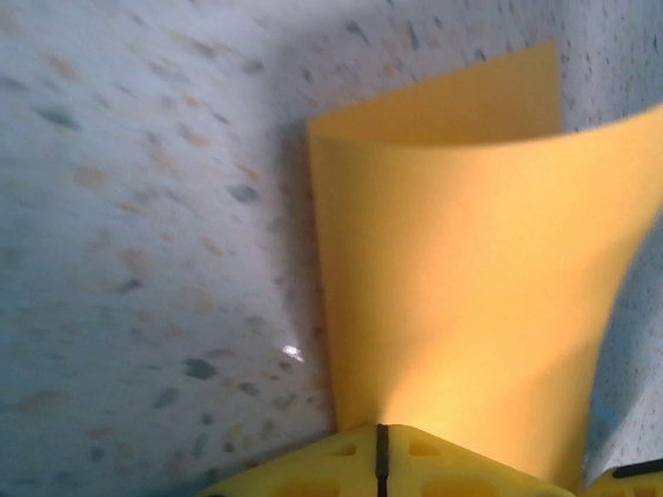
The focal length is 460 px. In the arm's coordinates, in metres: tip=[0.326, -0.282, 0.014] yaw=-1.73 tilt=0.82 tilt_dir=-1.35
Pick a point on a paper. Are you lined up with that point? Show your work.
Paper: at (450, 337)
Where the gripper would land if lowered vertically: (370, 442)
Gap right in the image ≈ 0.019 m
Gap up in the image ≈ 0.019 m
Image right, in the arm's axes = (cos(yaw), sin(yaw)) = (cos(-1.73), sin(-1.73)) = (-0.159, -0.987)
Image up, in the arm's axes = (-sin(yaw), cos(yaw)) = (0.987, -0.159)
Move = gap right × image right + gap up × image up = 0.019 × (-0.159, -0.987) + 0.019 × (0.987, -0.159) = (0.016, -0.022) m
Goal = tip + move = (0.326, -0.282) + (0.016, -0.022) = (0.342, -0.304) m
Length of the move = √(0.016² + (-0.022)²) = 0.027 m
Lined up (within 0.02 m)? 0.027 ≥ 0.02, so no
